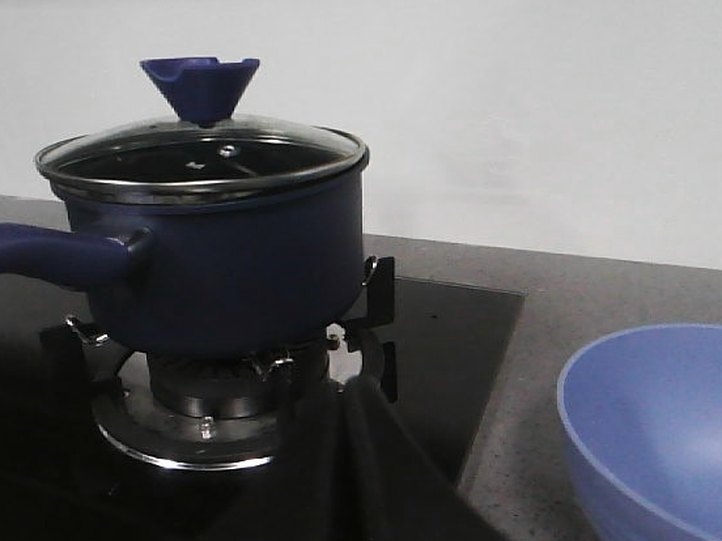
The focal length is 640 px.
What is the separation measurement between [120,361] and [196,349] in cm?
12.5

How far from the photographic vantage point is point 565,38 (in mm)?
525

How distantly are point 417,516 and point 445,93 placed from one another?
542mm

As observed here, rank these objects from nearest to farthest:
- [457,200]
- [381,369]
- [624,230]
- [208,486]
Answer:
1. [208,486]
2. [381,369]
3. [624,230]
4. [457,200]

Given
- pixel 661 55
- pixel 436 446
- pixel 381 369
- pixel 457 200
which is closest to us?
pixel 436 446

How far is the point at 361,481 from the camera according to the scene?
8.3cm

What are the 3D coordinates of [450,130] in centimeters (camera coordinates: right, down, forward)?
(8.2, -12.9, 58.8)

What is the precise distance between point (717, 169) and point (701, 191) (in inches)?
0.83

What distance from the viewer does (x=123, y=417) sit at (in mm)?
361

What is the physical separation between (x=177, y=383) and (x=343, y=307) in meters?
0.10

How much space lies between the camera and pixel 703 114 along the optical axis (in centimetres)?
51.3

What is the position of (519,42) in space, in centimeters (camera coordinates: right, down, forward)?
(13.3, -19.1, 53.8)

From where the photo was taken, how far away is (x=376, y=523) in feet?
0.23

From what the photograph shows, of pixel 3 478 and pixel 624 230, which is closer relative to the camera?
pixel 3 478

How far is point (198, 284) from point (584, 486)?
0.600 feet

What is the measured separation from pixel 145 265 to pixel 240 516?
0.24 meters

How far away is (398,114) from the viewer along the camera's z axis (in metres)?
0.60

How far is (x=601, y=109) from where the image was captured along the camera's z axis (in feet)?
1.76

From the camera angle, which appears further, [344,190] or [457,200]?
[457,200]

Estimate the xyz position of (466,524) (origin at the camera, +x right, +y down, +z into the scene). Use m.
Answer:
(0.011, 0.028, 0.071)

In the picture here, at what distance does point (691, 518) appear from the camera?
29.1 centimetres

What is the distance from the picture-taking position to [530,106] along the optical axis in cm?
55.6

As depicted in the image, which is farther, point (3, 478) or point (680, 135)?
point (680, 135)
